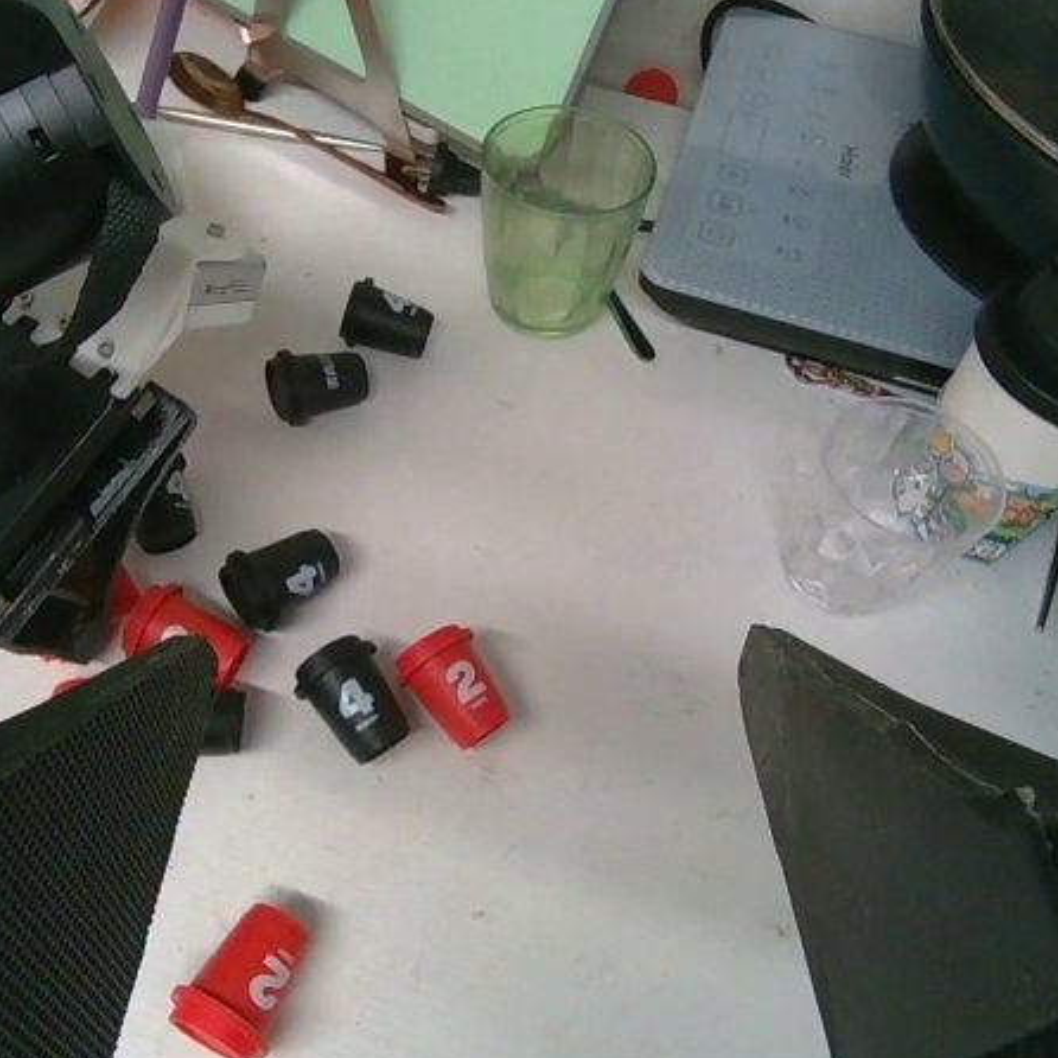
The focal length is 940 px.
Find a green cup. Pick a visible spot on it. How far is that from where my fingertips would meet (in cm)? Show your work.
Where the fingertips would meet: pixel (440, 659), depth ~ 14.9 cm
Green cup: pixel (568, 171), depth ~ 47.6 cm
Ahead = object depth - fingertip depth = 47.6 - 14.9 = 32.7 cm
Right of the fingertips ~ 5.3 cm
Down from the fingertips ~ -21.0 cm
Total distance = sqrt(ahead**2 + right**2 + down**2) = sqrt(32.7**2 + 5.3**2 + (-21.0)**2) = 39.2 cm
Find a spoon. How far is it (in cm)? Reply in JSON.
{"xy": [198, 77], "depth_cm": 57.1}
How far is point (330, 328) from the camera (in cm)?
48.7
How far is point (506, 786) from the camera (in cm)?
36.5
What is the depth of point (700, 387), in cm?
48.0
